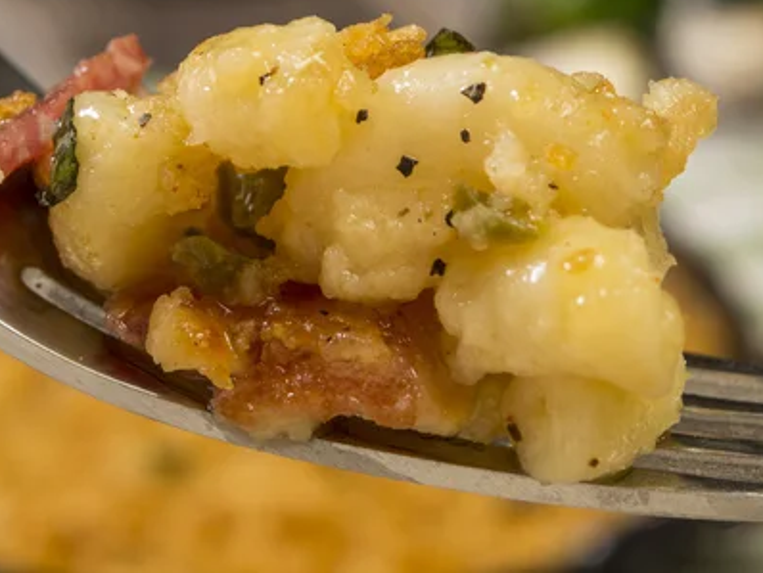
camera range to the fork tine @ (625, 493) (m): 0.124
distance camera to the food on fork @ (382, 236) (m): 0.118
distance camera to the bacon piece @ (311, 363) (m): 0.120
